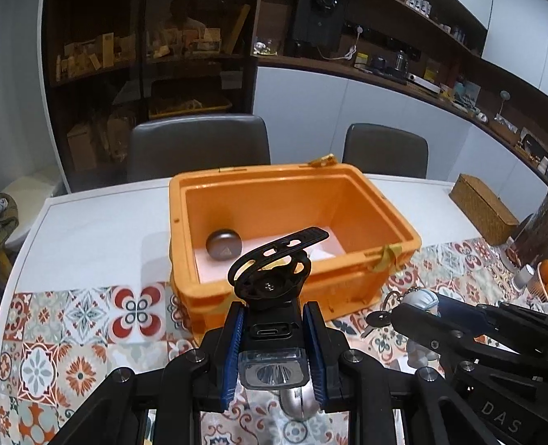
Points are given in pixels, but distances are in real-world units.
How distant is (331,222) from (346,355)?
1.324ft

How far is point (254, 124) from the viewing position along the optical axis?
63.6cm

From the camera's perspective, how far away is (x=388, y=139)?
27.84 inches

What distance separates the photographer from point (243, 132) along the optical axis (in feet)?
2.087

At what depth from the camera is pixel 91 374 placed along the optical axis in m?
0.223

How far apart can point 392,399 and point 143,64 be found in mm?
1057

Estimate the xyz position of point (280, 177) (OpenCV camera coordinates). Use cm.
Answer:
(1.0, -6.7, 36.9)

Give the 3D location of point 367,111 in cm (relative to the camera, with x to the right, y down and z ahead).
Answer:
(42.9, -52.5, 103.8)

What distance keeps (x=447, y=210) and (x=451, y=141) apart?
1084mm

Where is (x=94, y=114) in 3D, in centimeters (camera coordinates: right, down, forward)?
(-80.0, -51.1, 84.9)

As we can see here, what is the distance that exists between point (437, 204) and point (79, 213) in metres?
0.976

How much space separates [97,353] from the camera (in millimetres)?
249

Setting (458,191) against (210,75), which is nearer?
(458,191)

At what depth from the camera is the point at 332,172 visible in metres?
0.396

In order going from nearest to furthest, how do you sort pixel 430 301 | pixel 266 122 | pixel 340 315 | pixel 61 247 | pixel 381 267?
1. pixel 430 301
2. pixel 381 267
3. pixel 340 315
4. pixel 61 247
5. pixel 266 122

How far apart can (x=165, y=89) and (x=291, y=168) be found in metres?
1.096

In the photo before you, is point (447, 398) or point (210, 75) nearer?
point (447, 398)

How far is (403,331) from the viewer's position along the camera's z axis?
126 millimetres

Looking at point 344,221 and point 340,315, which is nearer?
point 340,315

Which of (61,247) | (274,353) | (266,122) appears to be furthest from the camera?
(266,122)

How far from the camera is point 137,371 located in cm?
24.7

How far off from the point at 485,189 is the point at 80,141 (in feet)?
5.316

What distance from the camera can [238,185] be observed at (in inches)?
13.74
